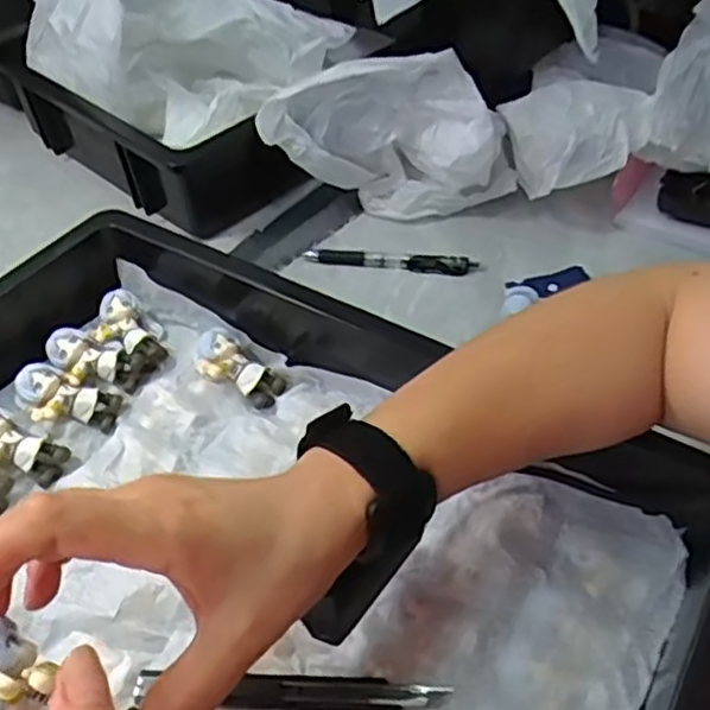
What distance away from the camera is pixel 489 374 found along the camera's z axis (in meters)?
0.326

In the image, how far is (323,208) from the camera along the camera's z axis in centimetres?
63.3

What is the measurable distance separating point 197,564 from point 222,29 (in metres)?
0.534

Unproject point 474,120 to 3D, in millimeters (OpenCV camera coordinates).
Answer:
(88, -174, 554)

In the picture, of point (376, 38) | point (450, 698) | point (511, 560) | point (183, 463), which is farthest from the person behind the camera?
point (376, 38)

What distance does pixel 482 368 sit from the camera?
32.8 cm

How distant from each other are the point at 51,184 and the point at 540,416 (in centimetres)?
52.7

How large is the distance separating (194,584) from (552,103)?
44.5 centimetres

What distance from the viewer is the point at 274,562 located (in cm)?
26.1

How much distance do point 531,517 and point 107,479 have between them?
0.243 metres

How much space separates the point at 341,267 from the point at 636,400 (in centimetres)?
30.3

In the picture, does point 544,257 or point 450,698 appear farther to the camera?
point 544,257

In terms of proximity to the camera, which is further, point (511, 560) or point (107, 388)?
point (107, 388)

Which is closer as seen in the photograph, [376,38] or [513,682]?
[513,682]

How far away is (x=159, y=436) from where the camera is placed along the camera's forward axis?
45.8 centimetres

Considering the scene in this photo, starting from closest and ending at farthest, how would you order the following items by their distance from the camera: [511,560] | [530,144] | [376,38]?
1. [511,560]
2. [530,144]
3. [376,38]

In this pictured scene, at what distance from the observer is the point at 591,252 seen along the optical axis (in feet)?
1.929

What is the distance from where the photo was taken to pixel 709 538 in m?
0.365

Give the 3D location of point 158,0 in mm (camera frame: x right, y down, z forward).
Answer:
(-181, -326, 687)

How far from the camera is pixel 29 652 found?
22.5 centimetres

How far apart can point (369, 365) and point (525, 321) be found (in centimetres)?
12.3

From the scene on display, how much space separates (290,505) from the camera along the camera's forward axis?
279 millimetres

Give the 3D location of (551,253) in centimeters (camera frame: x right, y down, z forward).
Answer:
(15.5, -8.0, 59.1)
